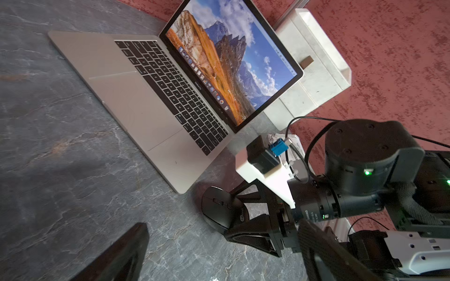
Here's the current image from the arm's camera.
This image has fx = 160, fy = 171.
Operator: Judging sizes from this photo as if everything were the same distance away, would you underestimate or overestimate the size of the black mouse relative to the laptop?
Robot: overestimate
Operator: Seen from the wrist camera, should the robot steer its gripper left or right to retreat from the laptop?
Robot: right
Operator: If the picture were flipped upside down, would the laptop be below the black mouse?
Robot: yes
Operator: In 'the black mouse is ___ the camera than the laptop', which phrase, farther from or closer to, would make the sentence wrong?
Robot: farther from
